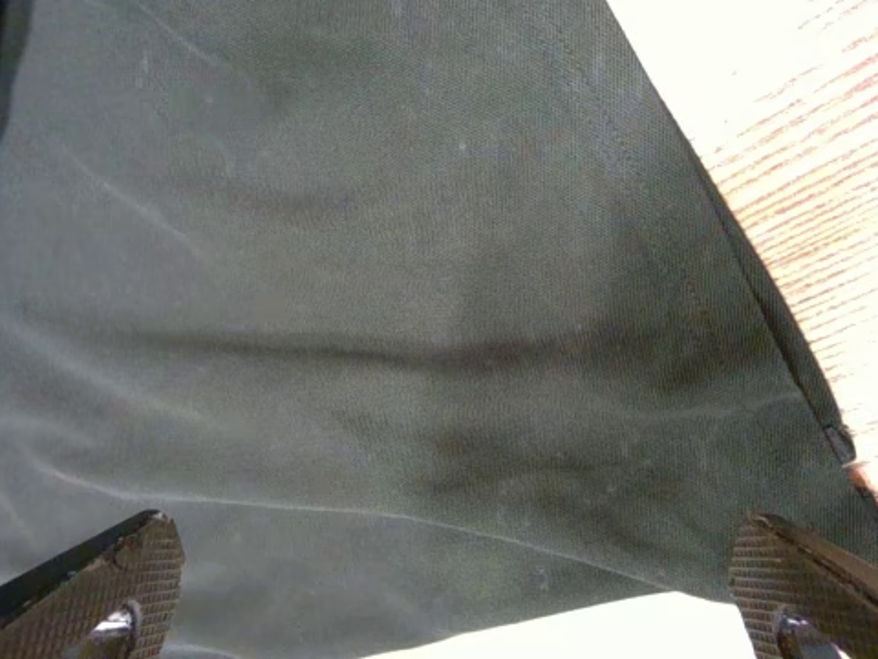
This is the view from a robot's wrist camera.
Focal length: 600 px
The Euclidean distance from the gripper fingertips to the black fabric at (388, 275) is 120 mm.
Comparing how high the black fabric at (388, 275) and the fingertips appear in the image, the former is higher.
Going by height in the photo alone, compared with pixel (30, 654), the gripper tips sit higher.
